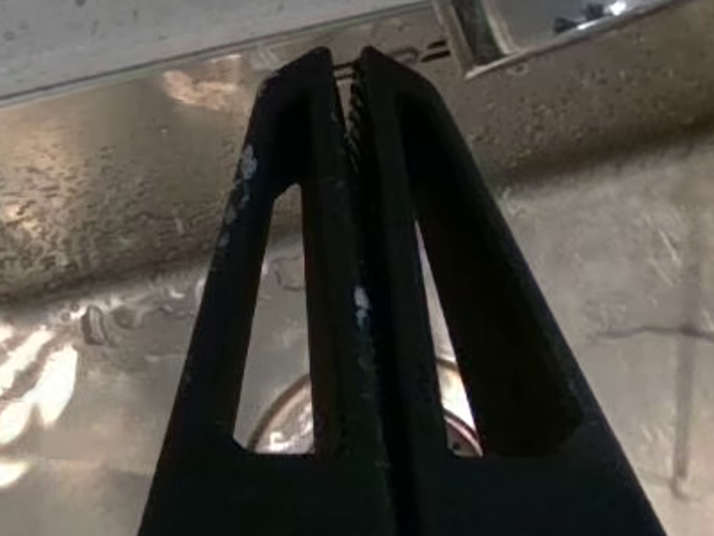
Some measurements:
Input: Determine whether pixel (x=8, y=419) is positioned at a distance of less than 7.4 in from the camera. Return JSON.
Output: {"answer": false}
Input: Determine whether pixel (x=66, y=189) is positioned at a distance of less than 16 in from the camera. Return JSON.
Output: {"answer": true}
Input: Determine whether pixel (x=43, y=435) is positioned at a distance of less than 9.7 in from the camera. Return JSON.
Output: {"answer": false}
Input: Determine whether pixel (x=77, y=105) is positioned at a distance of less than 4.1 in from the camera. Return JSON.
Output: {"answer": false}
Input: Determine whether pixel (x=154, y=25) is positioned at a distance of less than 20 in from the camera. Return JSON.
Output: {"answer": true}
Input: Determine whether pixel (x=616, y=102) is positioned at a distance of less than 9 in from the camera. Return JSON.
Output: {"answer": false}
